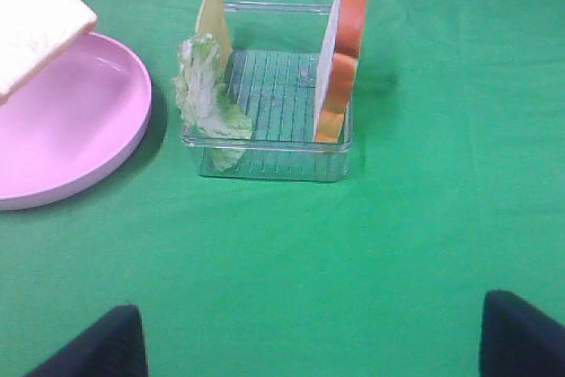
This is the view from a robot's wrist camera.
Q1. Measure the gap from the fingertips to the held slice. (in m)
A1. 0.372 m

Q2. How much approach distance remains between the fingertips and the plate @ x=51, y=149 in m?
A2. 0.353 m

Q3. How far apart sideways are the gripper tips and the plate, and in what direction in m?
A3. 0.202 m left

